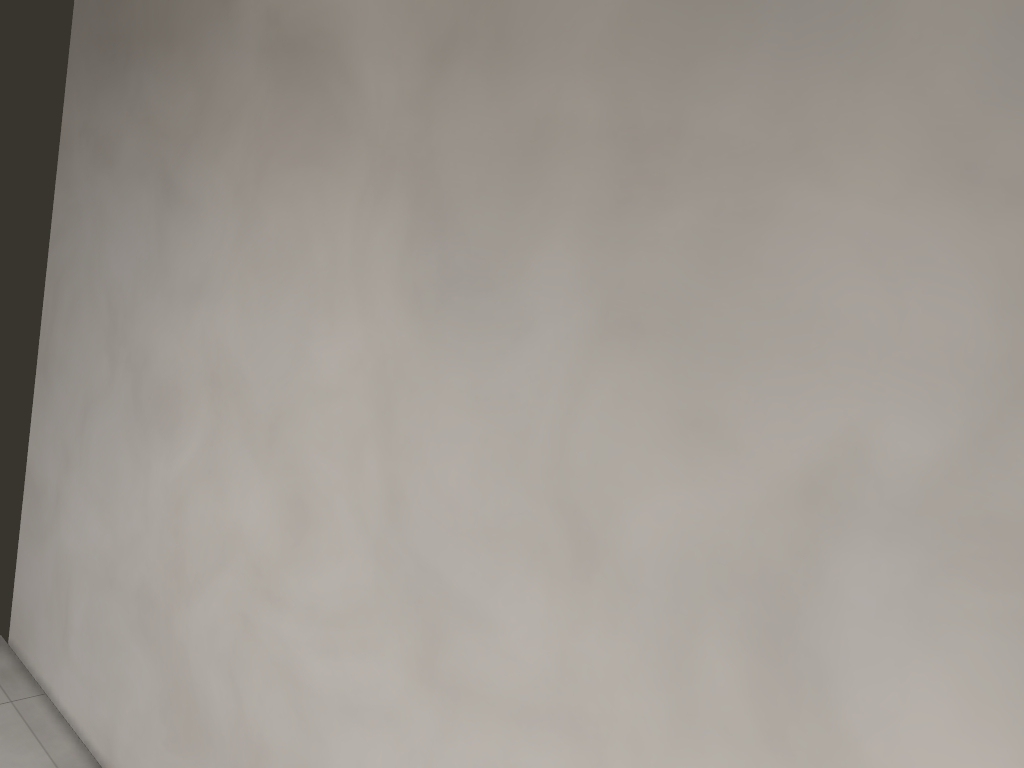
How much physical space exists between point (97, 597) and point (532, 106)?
1.943 m

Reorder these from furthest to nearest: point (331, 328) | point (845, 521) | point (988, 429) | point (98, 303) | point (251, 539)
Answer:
point (98, 303) > point (251, 539) > point (331, 328) > point (845, 521) > point (988, 429)

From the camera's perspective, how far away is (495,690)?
1.483 metres

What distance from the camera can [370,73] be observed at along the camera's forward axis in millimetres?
1720

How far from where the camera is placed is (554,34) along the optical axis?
1406 millimetres

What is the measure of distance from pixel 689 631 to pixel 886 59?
30.02 inches

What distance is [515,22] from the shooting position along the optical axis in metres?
1.463

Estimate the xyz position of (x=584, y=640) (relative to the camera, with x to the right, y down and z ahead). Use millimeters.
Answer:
(109, 384, 1357)

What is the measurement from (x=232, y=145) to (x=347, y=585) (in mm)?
1035

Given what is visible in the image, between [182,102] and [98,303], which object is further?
[98,303]

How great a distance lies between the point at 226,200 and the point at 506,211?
0.900m

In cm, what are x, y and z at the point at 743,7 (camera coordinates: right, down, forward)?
(30.3, -49.2, 118.4)

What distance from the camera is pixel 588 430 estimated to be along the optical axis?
135.5cm

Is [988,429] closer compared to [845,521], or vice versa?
[988,429]

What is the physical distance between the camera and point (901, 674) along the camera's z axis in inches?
40.94

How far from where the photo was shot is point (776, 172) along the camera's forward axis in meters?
1.150

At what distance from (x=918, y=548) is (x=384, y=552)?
0.965 meters

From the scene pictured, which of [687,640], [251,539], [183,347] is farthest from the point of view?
[183,347]

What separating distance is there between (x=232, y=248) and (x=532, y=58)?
94.0 centimetres

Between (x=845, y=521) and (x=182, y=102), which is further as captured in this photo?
(x=182, y=102)

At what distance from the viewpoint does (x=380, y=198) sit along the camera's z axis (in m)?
1.697

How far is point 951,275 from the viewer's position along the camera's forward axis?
1006 millimetres

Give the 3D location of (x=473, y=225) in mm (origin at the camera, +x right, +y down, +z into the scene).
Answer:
(-65, -267, 1526)
